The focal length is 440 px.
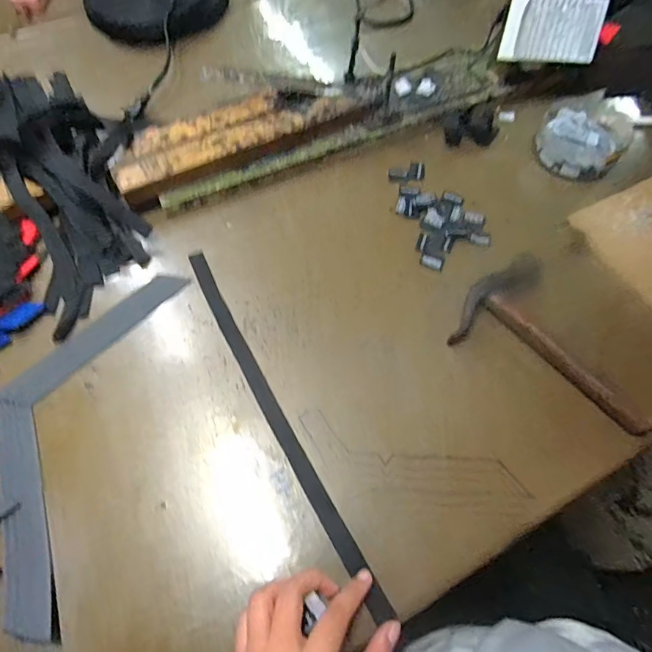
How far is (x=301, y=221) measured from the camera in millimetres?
488

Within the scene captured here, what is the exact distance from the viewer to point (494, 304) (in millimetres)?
437

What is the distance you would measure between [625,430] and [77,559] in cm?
46.0

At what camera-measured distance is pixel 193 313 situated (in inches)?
16.80

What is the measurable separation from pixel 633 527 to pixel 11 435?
848mm

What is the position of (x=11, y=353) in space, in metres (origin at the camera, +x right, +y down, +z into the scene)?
(-0.291, 0.026, 0.392)

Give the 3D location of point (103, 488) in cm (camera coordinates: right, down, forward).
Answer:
(-18.0, 13.2, 34.4)

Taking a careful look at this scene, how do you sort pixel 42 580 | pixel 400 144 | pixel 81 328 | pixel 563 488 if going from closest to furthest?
pixel 42 580 → pixel 563 488 → pixel 81 328 → pixel 400 144

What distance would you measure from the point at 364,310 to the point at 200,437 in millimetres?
196

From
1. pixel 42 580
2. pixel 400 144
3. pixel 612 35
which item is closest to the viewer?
pixel 42 580

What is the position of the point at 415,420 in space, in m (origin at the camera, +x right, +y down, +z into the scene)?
(0.079, 0.084, 0.393)

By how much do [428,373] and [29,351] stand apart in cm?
37.2

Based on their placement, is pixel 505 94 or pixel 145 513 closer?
pixel 145 513

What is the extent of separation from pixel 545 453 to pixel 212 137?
45.5 cm

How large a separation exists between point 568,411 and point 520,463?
0.070 metres

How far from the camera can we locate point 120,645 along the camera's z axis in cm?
30.0

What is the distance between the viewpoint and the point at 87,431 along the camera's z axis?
366 millimetres

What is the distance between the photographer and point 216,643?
12.02 inches

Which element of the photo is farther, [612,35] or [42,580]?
[612,35]

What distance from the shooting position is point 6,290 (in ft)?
1.343

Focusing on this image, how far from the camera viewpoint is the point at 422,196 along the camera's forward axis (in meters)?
0.512

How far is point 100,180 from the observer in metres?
0.442
